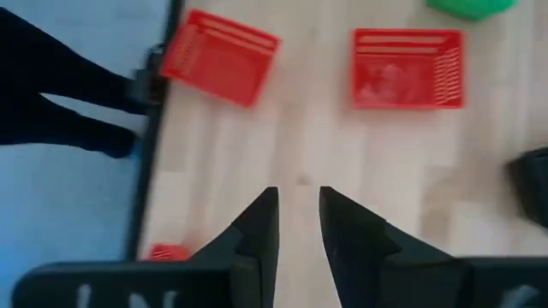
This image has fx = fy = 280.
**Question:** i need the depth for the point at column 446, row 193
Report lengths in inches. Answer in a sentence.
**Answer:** The picture puts the point at column 446, row 193 at a depth of 16.3 inches.

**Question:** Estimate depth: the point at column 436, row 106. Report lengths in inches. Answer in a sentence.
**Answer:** The point at column 436, row 106 has a depth from the camera of 14.6 inches.

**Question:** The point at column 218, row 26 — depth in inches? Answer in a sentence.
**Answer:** The point at column 218, row 26 sits 17.1 inches from the camera.

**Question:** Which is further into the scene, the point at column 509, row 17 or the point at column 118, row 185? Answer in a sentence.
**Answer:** When the point at column 509, row 17 and the point at column 118, row 185 are compared by camera distance, the farther is the point at column 118, row 185.

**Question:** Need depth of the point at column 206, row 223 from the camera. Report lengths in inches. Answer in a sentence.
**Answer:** From the viewpoint of this photo, the point at column 206, row 223 is 17.4 inches away.

